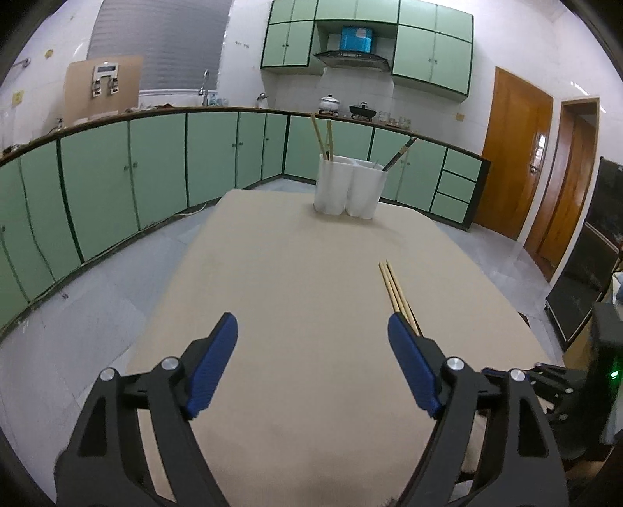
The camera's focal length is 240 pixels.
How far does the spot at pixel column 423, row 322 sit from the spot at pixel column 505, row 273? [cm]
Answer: 186.9 cm
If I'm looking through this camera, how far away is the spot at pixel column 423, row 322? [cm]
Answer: 27.9 cm
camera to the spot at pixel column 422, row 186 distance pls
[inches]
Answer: 82.8 in
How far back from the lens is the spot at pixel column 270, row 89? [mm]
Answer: 2543 mm
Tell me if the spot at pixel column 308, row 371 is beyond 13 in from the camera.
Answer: no
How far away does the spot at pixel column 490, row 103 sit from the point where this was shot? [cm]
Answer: 173.1 cm
